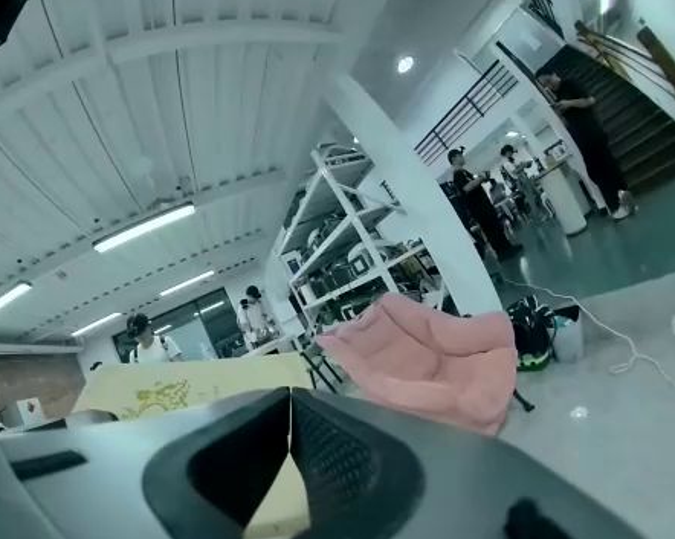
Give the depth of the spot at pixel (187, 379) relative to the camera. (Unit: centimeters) 18.4 cm
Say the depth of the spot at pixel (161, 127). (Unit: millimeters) 1437 mm
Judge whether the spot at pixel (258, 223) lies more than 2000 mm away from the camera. Yes
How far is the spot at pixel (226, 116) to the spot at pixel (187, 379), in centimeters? 242.6 cm
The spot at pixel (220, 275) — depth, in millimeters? 5070 mm
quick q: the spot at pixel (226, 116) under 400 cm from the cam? Yes
